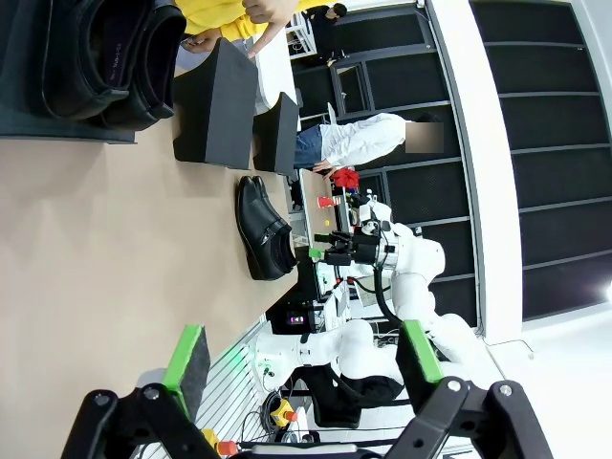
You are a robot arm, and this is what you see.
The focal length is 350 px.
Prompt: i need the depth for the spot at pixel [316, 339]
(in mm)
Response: Looks like 1081 millimeters.

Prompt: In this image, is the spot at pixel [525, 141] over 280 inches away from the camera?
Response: nope

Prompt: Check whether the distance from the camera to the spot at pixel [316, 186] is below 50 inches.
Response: nope

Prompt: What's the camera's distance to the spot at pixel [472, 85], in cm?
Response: It's about 392.8 centimeters away.

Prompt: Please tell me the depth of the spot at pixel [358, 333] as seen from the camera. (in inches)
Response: Its depth is about 42.7 inches.

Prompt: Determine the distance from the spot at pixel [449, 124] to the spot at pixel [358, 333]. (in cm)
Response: Around 429.4 centimeters, point to point.

